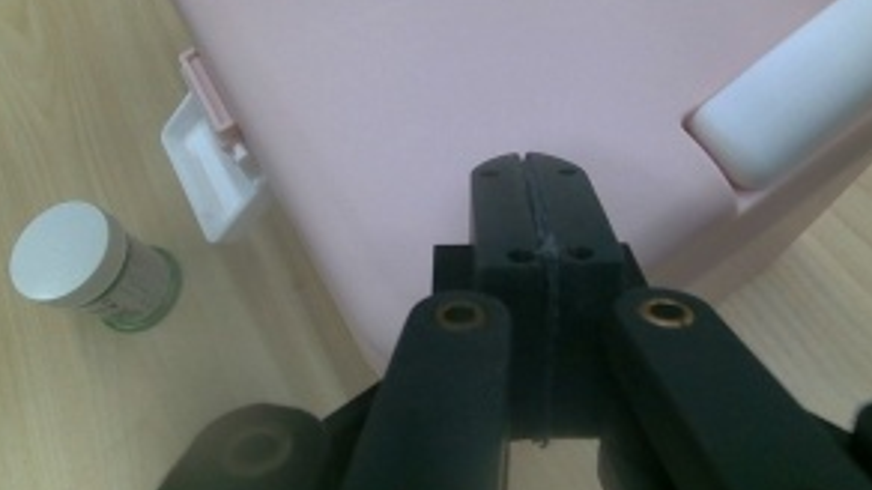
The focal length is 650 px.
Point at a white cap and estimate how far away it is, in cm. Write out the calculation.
Position in the image: (73, 243)
Endpoints: (45, 302), (93, 206)
Size in pixels = √((93 - 45)² + (302 - 206)²) = 107 px
Physical size ≈ 3.9 cm
Depth = focal length · physical size / size in pixels = 650 · 3.9 / 107 = 23.7 cm
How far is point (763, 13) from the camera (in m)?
0.138
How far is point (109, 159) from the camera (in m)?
0.329
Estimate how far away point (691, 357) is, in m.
0.062
